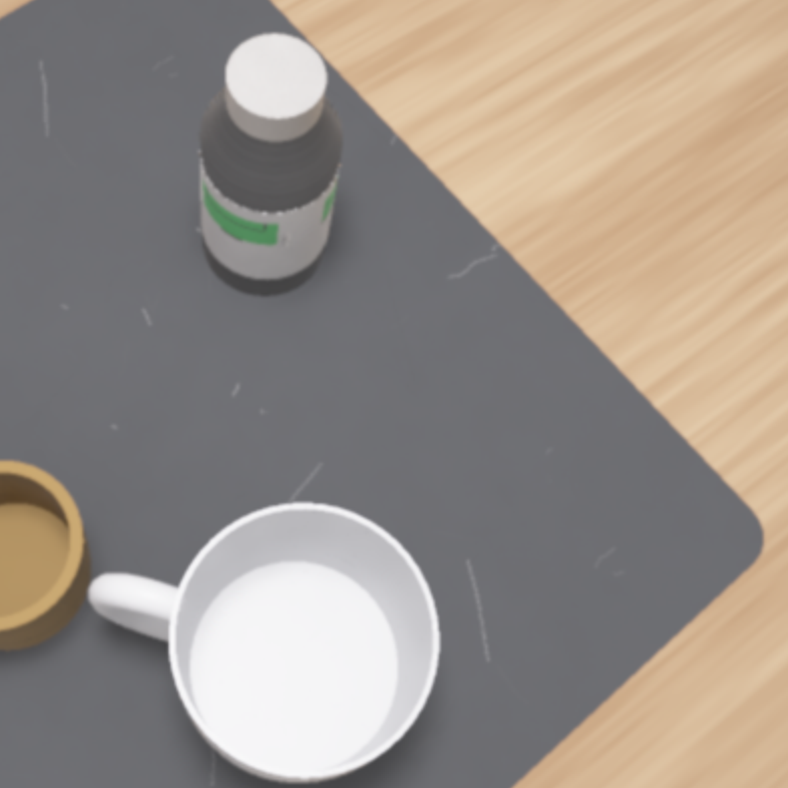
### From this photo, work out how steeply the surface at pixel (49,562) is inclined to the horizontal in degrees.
0

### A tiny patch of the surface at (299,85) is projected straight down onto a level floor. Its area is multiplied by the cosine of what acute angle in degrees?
0

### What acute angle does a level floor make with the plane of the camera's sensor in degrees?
22

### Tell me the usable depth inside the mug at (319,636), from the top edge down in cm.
5.4

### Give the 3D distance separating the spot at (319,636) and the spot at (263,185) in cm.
14.7

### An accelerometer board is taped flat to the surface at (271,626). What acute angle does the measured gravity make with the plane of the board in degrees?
90

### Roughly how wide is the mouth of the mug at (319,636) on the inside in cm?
7.4

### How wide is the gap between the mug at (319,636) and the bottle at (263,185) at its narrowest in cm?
9.7

